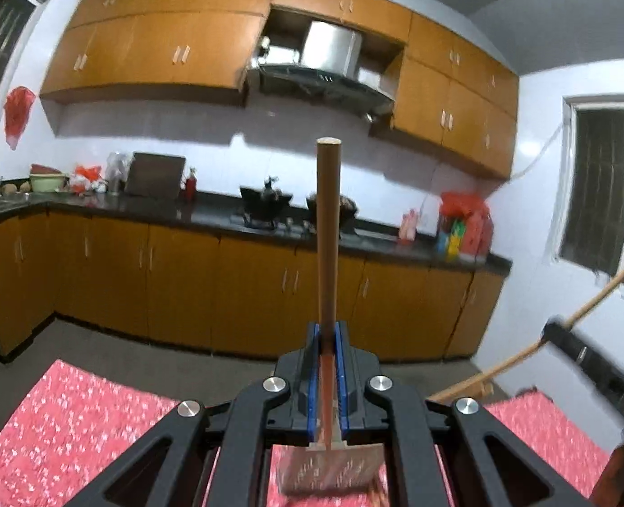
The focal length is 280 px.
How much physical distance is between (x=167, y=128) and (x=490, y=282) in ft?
8.171

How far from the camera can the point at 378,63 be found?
1.702 m

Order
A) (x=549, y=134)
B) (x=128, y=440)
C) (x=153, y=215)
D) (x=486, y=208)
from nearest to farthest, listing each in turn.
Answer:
(x=128, y=440)
(x=153, y=215)
(x=549, y=134)
(x=486, y=208)

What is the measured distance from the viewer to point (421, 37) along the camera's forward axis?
1.349 m

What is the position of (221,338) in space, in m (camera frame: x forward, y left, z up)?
(1.418, 0.501, -0.463)

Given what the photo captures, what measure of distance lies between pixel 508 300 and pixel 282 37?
2.507m

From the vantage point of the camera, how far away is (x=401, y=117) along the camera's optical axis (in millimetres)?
1484

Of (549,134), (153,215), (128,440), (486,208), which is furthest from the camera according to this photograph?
(486,208)

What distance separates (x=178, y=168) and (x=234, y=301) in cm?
97.7

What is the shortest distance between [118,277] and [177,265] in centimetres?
37.7

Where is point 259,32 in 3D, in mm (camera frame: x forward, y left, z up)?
(1204, 324, 1268)

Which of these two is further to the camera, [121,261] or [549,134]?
[549,134]

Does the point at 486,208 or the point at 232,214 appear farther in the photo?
the point at 486,208

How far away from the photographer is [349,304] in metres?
1.493

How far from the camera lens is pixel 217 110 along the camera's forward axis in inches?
64.00

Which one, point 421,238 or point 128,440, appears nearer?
point 128,440

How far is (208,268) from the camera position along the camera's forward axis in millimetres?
1305

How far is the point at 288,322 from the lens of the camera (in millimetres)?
1459

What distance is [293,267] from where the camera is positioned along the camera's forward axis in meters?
1.382

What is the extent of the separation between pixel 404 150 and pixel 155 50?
6.085 ft

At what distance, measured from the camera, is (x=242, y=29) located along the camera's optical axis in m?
1.181

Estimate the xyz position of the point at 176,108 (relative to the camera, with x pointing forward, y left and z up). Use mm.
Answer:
(1566, 947, 993)

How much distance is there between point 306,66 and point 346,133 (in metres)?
0.659
